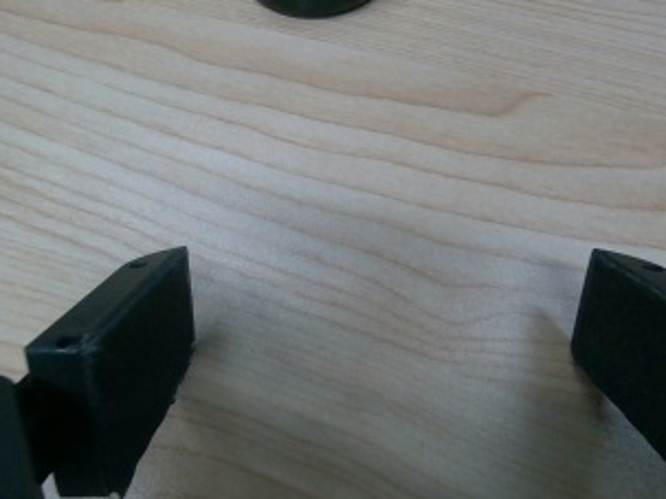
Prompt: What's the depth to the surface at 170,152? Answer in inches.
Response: 5.0 inches

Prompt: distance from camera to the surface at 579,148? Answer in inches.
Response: 4.9 inches

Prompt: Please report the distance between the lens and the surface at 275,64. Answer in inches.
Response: 5.6 inches

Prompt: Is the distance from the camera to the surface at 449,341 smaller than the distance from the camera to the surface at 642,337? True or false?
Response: false

